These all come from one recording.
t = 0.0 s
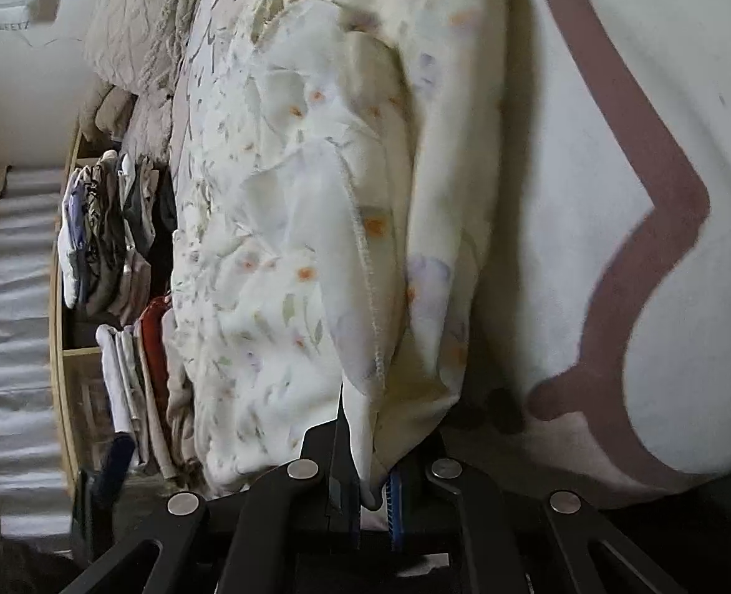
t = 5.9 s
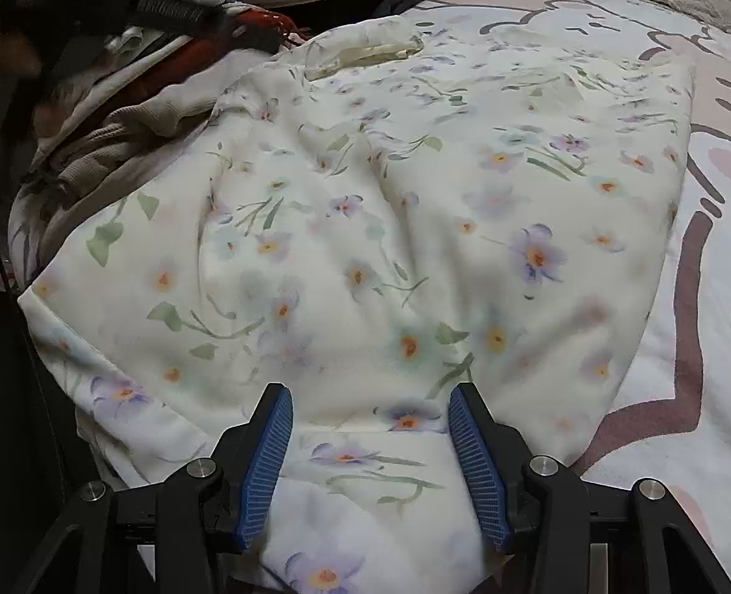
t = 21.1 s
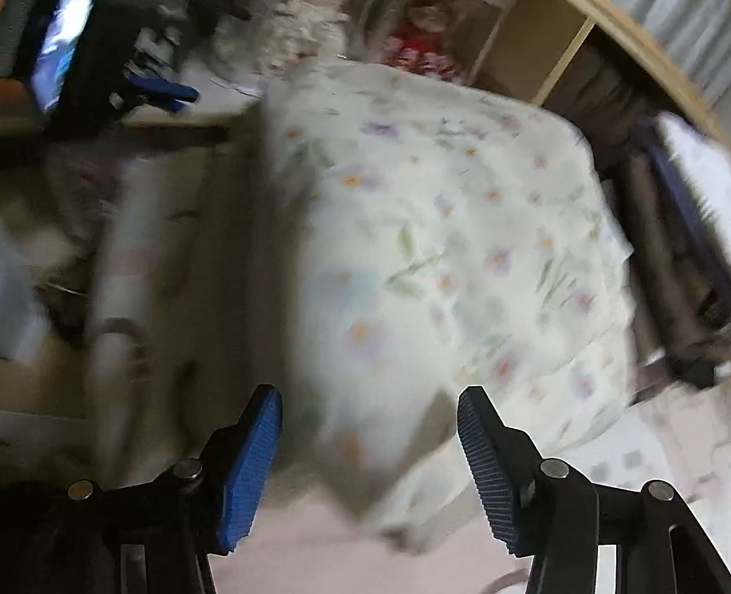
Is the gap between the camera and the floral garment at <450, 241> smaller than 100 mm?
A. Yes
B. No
B.
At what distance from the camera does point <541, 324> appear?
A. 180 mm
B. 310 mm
A.
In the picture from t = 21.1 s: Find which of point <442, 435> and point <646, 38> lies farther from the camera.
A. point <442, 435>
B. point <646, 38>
B.
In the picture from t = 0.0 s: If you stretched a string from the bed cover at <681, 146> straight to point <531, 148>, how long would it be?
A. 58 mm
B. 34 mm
B.
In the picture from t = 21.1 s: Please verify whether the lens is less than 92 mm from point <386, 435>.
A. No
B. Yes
A.
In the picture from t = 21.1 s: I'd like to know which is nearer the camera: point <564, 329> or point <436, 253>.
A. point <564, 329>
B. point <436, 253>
B.
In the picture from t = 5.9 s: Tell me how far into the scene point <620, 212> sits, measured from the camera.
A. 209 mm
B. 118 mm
B.
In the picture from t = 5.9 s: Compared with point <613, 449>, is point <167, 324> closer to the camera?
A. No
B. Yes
A.
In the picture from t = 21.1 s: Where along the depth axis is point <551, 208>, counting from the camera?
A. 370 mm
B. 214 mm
B.
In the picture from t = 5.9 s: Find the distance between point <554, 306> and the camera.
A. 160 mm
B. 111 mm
B.
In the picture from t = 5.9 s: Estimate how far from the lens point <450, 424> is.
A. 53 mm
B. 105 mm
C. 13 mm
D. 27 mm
B.
